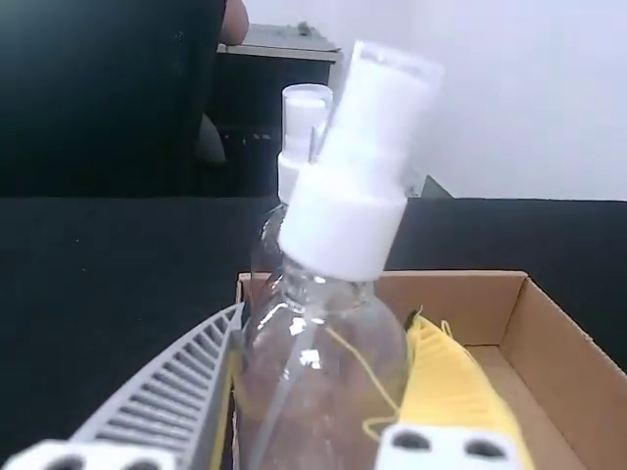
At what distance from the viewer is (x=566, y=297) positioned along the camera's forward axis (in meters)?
0.362

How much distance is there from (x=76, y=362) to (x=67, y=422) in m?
0.039

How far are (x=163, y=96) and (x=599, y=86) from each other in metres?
0.687

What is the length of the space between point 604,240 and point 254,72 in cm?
111.8

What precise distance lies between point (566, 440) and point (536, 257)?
0.734ft

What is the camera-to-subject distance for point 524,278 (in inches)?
9.10

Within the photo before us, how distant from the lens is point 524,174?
0.896m

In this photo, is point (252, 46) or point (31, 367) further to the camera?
point (252, 46)

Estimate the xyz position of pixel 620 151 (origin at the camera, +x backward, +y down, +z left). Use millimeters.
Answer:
(-707, -124, -504)

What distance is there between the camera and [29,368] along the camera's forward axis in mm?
238

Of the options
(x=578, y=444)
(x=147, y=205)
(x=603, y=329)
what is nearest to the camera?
(x=578, y=444)

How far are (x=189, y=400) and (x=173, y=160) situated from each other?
0.565 metres

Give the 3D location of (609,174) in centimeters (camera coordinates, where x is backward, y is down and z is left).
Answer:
(-72.9, -8.9, -50.1)

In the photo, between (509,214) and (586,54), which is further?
(586,54)

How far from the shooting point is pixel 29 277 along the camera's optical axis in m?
0.305

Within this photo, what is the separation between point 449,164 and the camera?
44.55 inches

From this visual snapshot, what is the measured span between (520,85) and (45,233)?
34.64 inches

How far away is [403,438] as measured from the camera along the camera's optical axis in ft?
0.256

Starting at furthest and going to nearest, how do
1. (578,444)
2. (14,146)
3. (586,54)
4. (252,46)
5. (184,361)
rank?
(252,46)
(586,54)
(14,146)
(578,444)
(184,361)

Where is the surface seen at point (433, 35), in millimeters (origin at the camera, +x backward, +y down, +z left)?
(-1128, -488, -330)

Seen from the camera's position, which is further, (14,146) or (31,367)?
(14,146)

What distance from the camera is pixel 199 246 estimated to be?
36.4cm

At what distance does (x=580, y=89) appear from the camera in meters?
0.766
